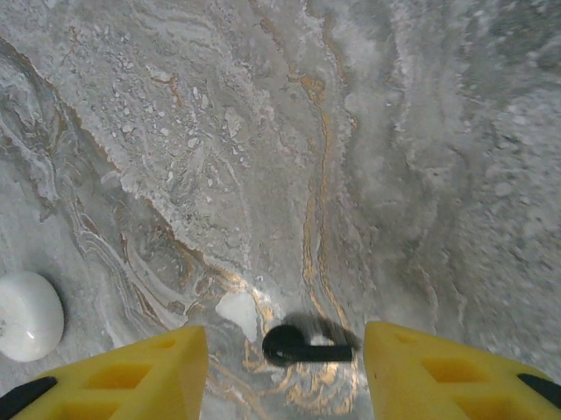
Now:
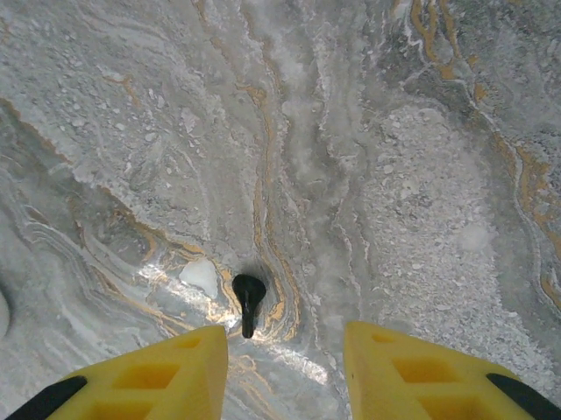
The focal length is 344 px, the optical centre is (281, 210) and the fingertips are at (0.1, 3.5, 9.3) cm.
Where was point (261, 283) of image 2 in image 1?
[310, 333]
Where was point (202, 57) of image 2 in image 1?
[250, 45]
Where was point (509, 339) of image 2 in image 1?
out of view
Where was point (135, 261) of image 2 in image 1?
[172, 283]
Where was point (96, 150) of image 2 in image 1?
[142, 157]
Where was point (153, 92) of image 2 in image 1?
[198, 91]
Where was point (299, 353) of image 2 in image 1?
out of view
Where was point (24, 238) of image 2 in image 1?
[80, 247]
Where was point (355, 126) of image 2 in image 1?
[450, 124]
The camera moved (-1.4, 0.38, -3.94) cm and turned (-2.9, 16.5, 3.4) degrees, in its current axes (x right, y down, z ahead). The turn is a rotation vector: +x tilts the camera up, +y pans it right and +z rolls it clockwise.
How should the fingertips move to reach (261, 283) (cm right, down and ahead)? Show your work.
Match in image 1: (310, 333)
Lens distortion: small
With the camera's turn undone = (310, 333) rotated by (2.9, -16.5, -3.4) degrees = (217, 316)
Parallax in x = 217 − 261 = -44 px
Pixels from centre = 217 − 281 = -64 px
Depth = (focal length × move right − pixels from centre × move ahead) ÷ parallax = (344 × (-1.4) − (-64) × (-3.94)) ÷ (-44) = (-481.6 − 252.16) ÷ (-44) = -733.76 ÷ (-44) = 16.7 cm
Right of the camera = (x − centre x) × depth ÷ focal length = (261 − 281) × 16.7 ÷ 344 = -1.0 cm
Down from the camera = (y − centre y) × depth ÷ focal length = (283 − 210) × 16.7 ÷ 344 = 3.5 cm
From the fingertips = (right, down, depth) − fingertips = (-1.0, 3.5, 16.7) − (0.1, 3.5, 9.3) = (-1.1, 0.0, 7.4) cm
Between the fingers? no
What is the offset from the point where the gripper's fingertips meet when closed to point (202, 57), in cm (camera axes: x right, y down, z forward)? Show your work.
Match in image 1: (250, 45)
Lens distortion: small
With the camera's turn undone = (250, 45) rotated by (2.9, -16.5, -3.4) degrees = (130, 15)
Parallax in x = 130 − 202 = -72 px
Pixels from centre = 130 − 281 = -151 px
Depth = (focal length × move right − pixels from centre × move ahead) ÷ parallax = (344 × (-1.4) − (-151) × (-3.94)) ÷ (-72) = (-481.6 − 594.94) ÷ (-72) = -1076.54 ÷ (-72) = 15.0 cm
Right of the camera = (x − centre x) × depth ÷ focal length = (202 − 281) × 15.0 ÷ 344 = -3.4 cm
Down from the camera = (y − centre y) × depth ÷ focal length = (57 − 210) × 15.0 ÷ 344 = -6.7 cm
From the fingertips = (right, down, depth) − fingertips = (-3.4, -6.7, 15.0) − (0.1, 3.5, 9.3) = (-3.5, -10.2, 5.7) cm
Between the fingers? no
